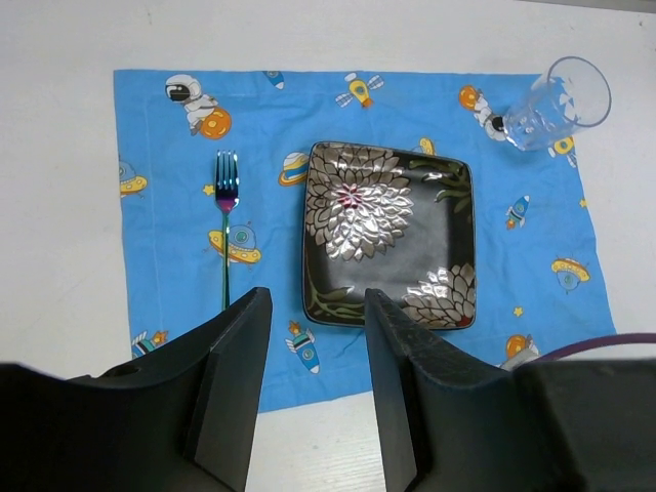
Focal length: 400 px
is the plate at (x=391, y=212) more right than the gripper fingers yes
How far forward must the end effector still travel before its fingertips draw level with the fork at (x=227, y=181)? Something like 9.2 inches.
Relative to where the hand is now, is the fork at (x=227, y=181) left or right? Confirmed: left.
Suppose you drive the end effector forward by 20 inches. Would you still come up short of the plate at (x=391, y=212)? no
